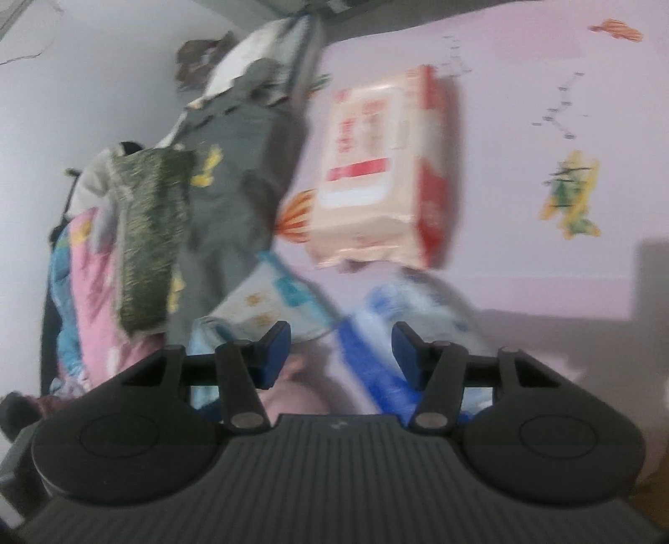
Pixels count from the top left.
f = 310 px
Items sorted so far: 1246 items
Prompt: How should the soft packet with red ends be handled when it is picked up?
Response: It should be grasped gently across its sides so that the soft wrapping is not crushed or torn.

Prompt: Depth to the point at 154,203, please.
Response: 20.8 inches.

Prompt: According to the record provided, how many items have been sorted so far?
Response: A total of 1246 items have been sorted so far.

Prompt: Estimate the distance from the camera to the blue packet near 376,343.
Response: 8.3 inches.

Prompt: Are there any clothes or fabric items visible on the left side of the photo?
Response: Yes, there are.

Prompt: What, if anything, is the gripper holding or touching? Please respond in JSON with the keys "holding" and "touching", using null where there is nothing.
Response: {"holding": null, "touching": null}

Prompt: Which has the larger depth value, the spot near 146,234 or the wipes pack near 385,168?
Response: The spot near 146,234.

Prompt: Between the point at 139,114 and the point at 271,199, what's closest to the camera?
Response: The point at 271,199.

